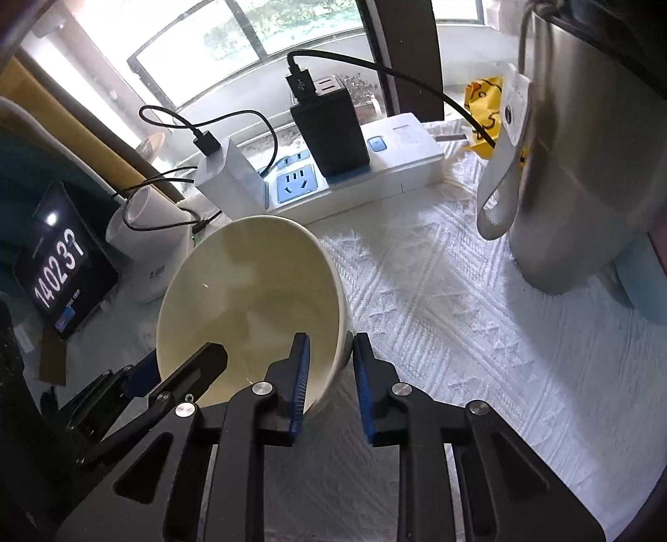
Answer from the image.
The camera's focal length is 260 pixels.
Relative to the camera, the point at (324, 412) sits at a depth of 14.4 centimetres.
The point at (465, 159) has a depth from the camera of 18.2 centimetres.
In the real scene, the point at (450, 392) and the point at (242, 202) are separated by 18.6 centimetres, point to point.
Straight-line distance, the point at (486, 302) to the point at (324, 412): 12.4 centimetres.
Between the point at (296, 406) and the point at (465, 159), the distance is 21.7 centimetres.
In this image, the depth of the point at (486, 302) is roughly 13.9 centimetres.
